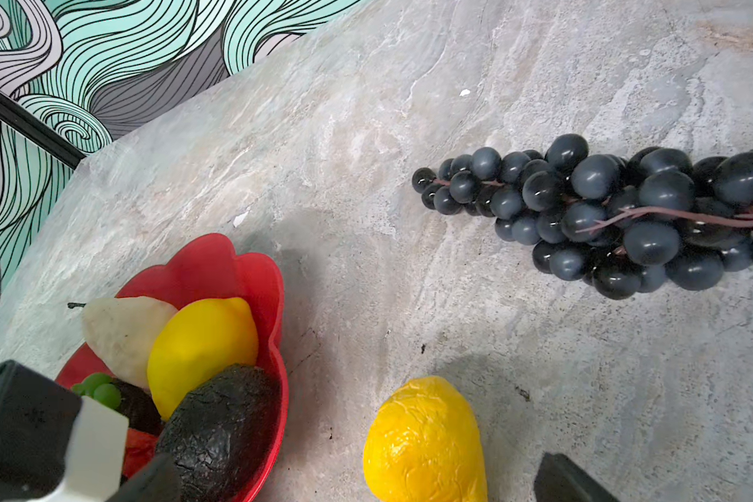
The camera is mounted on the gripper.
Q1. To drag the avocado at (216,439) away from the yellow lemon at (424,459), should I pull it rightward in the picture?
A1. no

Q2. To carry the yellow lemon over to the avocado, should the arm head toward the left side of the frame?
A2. yes

